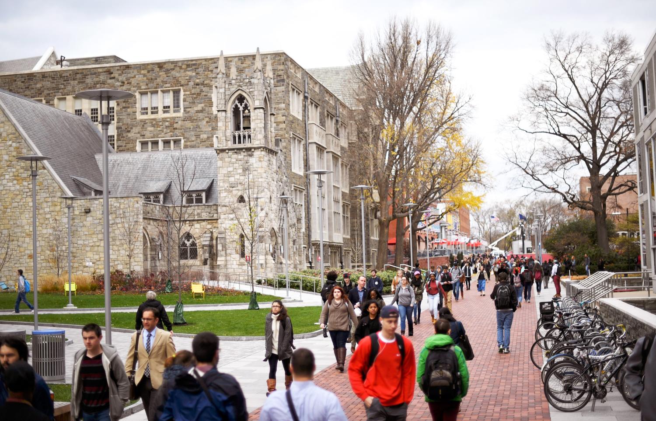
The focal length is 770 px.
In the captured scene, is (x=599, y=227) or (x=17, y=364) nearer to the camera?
(x=17, y=364)

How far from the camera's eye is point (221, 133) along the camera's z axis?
46281 millimetres

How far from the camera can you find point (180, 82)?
54625mm

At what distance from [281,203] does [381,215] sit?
21.6 ft

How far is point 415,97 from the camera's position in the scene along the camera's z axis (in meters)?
49.4

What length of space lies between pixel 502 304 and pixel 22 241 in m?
33.8

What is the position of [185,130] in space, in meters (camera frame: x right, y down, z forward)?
(-10.19, -5.71, 54.94)

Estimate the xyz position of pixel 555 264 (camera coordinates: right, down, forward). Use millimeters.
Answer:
(10118, 2411, 34219)

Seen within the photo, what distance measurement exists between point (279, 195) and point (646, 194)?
22.8m

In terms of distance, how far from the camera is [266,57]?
51.6 metres

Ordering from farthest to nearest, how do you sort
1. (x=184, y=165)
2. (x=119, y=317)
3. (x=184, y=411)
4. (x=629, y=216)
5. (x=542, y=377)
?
(x=629, y=216) → (x=184, y=165) → (x=119, y=317) → (x=542, y=377) → (x=184, y=411)

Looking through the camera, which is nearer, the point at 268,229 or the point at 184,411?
the point at 184,411

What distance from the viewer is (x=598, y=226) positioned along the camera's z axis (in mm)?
48875

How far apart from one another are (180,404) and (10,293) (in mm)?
36589

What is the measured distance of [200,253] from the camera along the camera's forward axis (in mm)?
46969

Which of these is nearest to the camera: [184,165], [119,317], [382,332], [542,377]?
[382,332]

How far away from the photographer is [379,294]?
15828 mm

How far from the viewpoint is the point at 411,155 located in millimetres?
49688

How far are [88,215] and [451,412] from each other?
37258 mm

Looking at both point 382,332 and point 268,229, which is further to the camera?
point 268,229

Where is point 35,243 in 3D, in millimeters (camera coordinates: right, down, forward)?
(-7536, 845, 19844)

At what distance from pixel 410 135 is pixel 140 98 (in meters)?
20.0

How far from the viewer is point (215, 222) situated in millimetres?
47156
